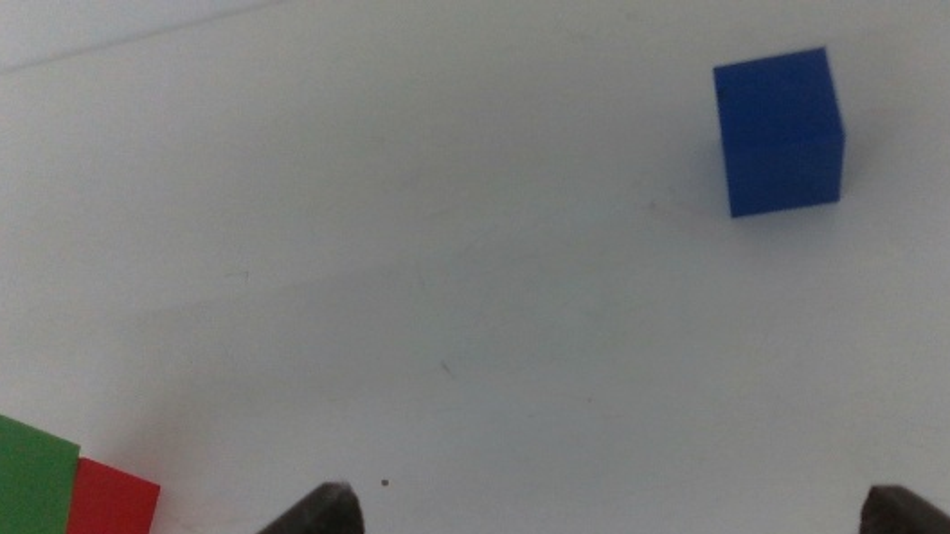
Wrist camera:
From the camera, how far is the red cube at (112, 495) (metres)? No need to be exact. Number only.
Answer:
0.38
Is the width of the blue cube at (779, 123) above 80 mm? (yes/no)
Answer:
no
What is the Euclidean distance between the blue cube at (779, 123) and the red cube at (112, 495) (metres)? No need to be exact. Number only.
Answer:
0.35
